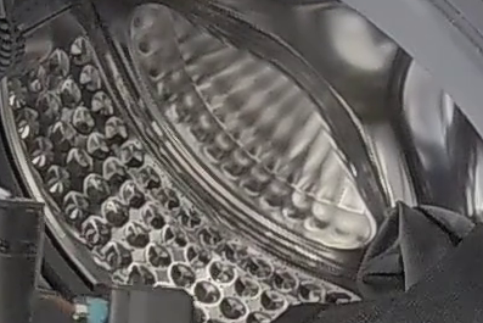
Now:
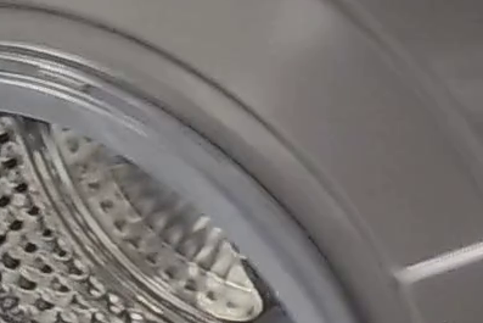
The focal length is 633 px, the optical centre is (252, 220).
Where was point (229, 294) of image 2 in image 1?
[338, 219]
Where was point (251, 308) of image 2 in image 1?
[363, 235]
